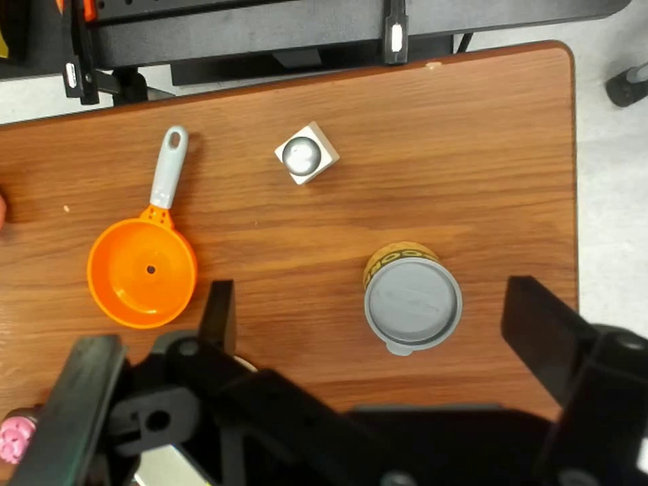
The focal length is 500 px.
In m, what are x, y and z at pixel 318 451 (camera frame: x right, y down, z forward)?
(-0.001, 0.032, 0.076)

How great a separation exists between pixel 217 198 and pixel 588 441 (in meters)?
0.351

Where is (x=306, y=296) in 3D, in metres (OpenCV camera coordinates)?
(-0.015, 0.045, 0.412)

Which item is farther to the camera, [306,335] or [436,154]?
[306,335]

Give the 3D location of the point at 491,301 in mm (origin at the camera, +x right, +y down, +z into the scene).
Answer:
(130, 46, 402)

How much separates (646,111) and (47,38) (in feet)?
3.618

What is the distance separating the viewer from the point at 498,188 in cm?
38.4

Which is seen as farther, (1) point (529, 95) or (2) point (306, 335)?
(2) point (306, 335)

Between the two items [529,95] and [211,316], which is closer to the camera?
[211,316]

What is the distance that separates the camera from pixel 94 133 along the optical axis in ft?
1.300

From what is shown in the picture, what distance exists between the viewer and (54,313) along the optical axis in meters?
0.433

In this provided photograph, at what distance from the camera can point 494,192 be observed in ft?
1.261

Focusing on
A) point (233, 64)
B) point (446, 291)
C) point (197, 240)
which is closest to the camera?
point (446, 291)

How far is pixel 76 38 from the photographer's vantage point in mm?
394

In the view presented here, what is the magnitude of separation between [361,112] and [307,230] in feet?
0.330

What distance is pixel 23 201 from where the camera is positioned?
1.356 feet

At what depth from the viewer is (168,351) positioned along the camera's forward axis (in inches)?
4.34

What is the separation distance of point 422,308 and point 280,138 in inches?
6.59

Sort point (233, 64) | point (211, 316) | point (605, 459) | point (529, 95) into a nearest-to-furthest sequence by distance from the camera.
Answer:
point (605, 459) → point (211, 316) → point (529, 95) → point (233, 64)

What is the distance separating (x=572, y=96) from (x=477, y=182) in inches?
3.39

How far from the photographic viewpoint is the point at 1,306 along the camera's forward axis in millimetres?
436

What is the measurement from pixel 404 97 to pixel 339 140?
0.057 metres

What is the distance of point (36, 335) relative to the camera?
43.9 cm
